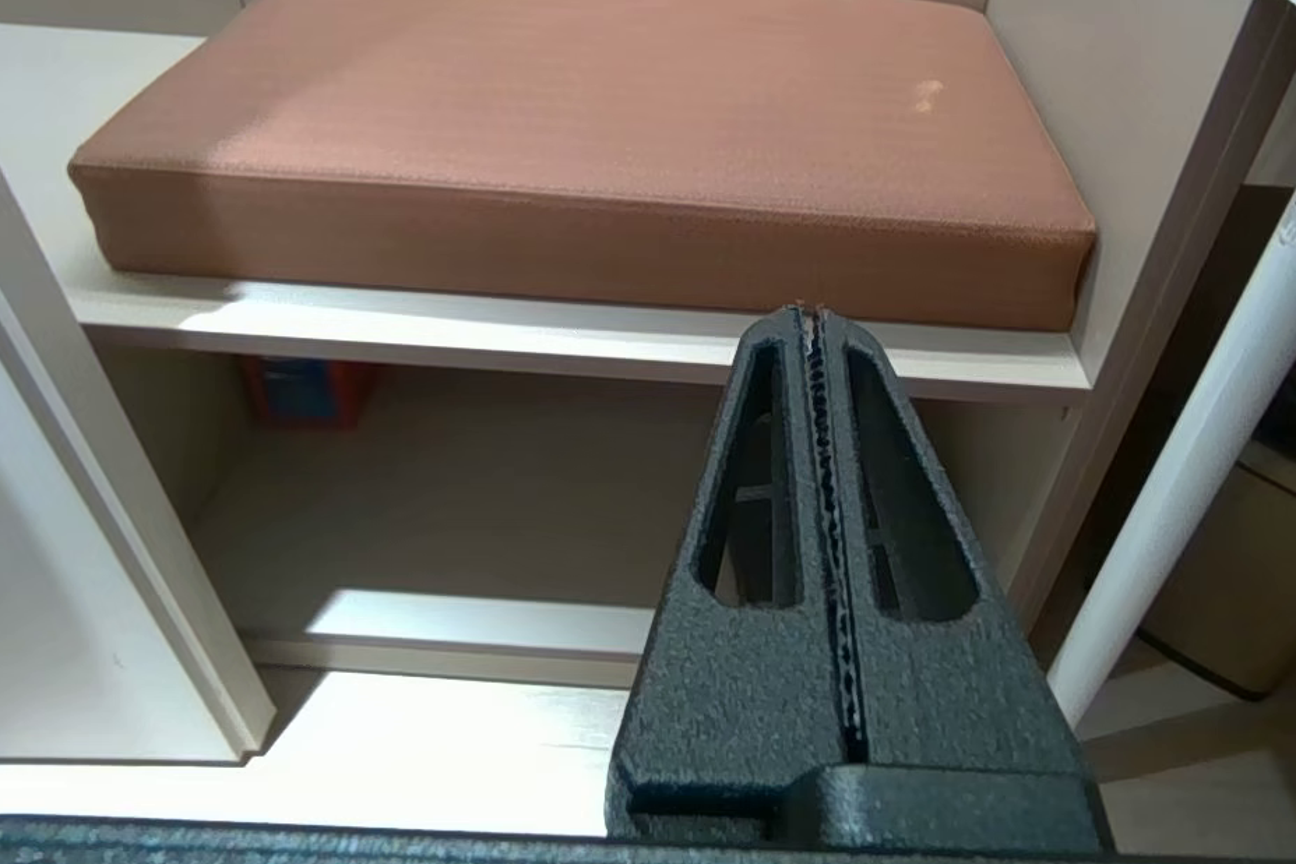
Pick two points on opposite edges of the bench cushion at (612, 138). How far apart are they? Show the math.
Actual size ~ 66.7 cm
Edges: (126, 107), (1065, 168)
Size in the image = sqrt((1065 - 126)**2 + (168 - 107)**2) = 941 px
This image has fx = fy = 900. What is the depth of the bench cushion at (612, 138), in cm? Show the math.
Depth = focal length * actual size / size in the image = 900 * 66.7 / 941 = 63.8 cm
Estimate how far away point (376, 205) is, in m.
0.595
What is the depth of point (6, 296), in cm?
48.6
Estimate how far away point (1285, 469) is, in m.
0.769
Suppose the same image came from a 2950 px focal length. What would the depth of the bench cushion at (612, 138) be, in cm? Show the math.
Depth = focal length * actual size / size in the image = 2950 * 66.7 / 941 = 209.1 cm
